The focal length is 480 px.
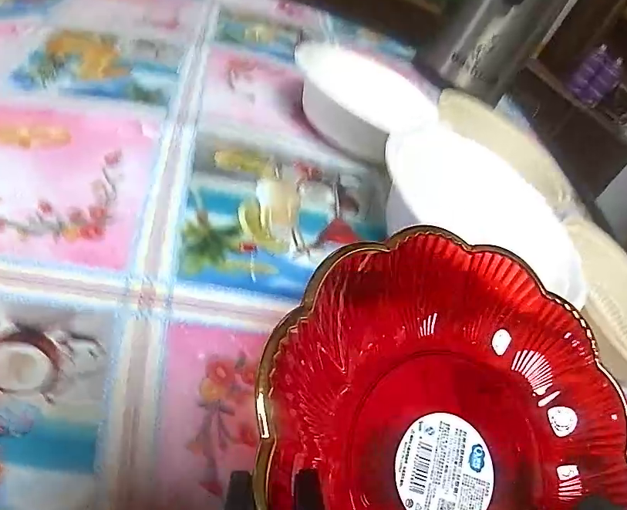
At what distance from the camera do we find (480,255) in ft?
0.57

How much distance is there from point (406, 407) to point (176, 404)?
0.09 m

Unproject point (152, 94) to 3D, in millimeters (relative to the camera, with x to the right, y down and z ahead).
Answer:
(-109, -118, 311)

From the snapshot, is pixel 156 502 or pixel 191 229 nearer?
pixel 156 502

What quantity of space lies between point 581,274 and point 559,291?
23 millimetres

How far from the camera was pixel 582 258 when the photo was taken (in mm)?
367

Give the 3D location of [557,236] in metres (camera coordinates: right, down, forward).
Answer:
(0.167, -0.020, 0.299)

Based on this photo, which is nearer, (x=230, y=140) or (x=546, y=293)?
(x=546, y=293)

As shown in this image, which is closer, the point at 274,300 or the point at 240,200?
the point at 274,300

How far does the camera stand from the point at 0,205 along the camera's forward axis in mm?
200

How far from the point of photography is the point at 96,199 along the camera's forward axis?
226mm

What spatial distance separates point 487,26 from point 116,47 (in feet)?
1.36

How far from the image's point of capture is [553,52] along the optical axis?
4.714ft

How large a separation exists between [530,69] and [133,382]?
1.53 meters

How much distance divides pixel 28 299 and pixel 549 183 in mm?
425

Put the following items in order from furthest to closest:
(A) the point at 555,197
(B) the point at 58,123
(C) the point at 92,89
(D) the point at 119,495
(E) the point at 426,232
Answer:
(A) the point at 555,197
(C) the point at 92,89
(B) the point at 58,123
(E) the point at 426,232
(D) the point at 119,495

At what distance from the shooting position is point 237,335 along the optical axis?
20.2 cm

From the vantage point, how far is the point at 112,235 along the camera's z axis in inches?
8.41

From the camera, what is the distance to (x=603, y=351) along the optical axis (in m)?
0.28

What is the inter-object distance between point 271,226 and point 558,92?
4.708 feet

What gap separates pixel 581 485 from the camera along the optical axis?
156mm

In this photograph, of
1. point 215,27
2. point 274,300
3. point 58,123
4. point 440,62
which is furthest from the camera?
point 440,62

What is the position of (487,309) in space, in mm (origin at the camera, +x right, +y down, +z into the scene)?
(69, 19, 180)
